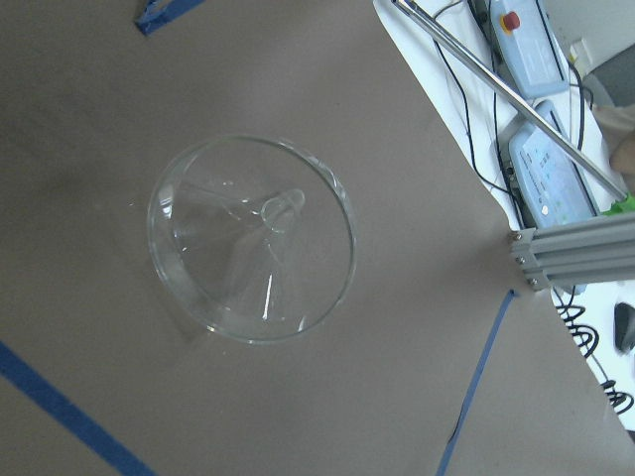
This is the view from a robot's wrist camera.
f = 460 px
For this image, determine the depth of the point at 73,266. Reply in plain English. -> It's 0.235 metres away.
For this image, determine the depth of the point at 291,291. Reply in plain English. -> It's 0.319 metres away.
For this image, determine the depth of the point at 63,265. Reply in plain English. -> It's 0.232 metres away.
